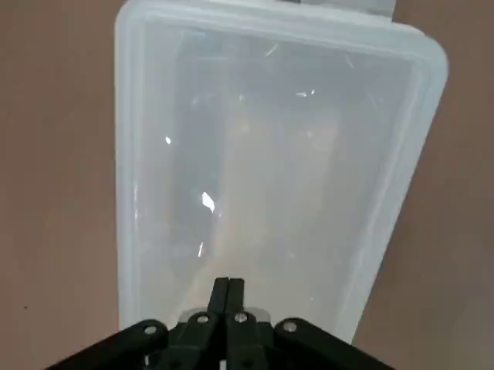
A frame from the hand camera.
Is the gripper pointing at the lid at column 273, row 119 tightly enough, meaning within 5 cm?
no
Estimate the distance between the camera and the lid. Measure in cm.
25.0 cm
